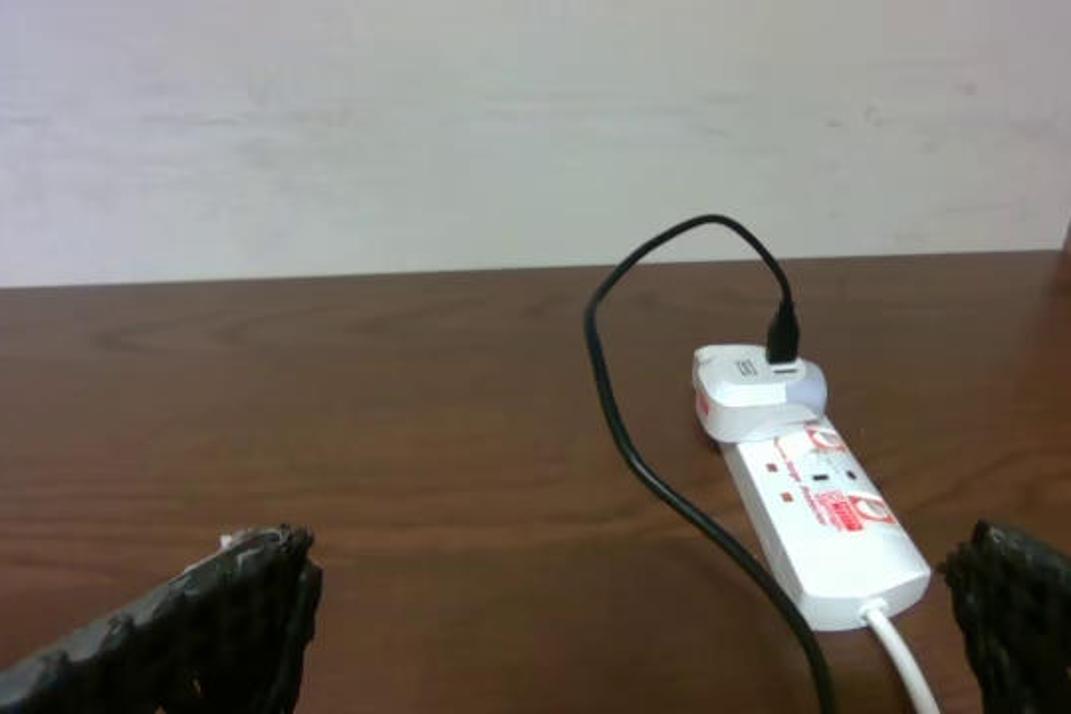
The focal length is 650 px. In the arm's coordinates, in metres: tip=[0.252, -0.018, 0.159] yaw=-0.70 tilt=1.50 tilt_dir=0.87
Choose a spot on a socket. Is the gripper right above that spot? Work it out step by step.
Socket: at (822, 508)
Where the gripper would land: below the image
Offset right in the image ≈ 0.092 m
Offset up in the image ≈ 0.164 m
Image right, in the arm's axes = (cos(yaw), sin(yaw)) = (cos(-0.70), sin(-0.70)) = (0.765, -0.644)
Image up, in the arm's axes = (-sin(yaw), cos(yaw)) = (0.644, 0.765)
Move = offset right · image right + offset up · image up = 0.092 · (0.765, -0.644) + 0.164 · (0.644, 0.765) = (0.176, 0.066) m
Goal = tip + move = (0.252, -0.018) + (0.176, 0.066) = (0.428, 0.048) m
Distance to move = √(0.176² + 0.066²) = 0.188 m
Lined up (within 0.02 m)? 0.188 ≥ 0.02, so no
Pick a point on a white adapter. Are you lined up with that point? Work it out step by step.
White adapter: at (758, 389)
Where the gripper would land: below the image
Offset right in the image ≈ 0.071 m
Offset up in the image ≈ 0.227 m
Image right, in the arm's axes = (cos(yaw), sin(yaw)) = (cos(-0.70), sin(-0.70)) = (0.765, -0.644)
Image up, in the arm's axes = (-sin(yaw), cos(yaw)) = (0.644, 0.765)
Move = offset right · image right + offset up · image up = 0.071 · (0.765, -0.644) + 0.227 · (0.644, 0.765) = (0.201, 0.128) m
Goal = tip + move = (0.252, -0.018) + (0.201, 0.128) = (0.453, 0.110) m
Distance to move = √(0.201² + 0.128²) = 0.238 m
Lined up (within 0.02 m)? 0.238 ≥ 0.02, so no
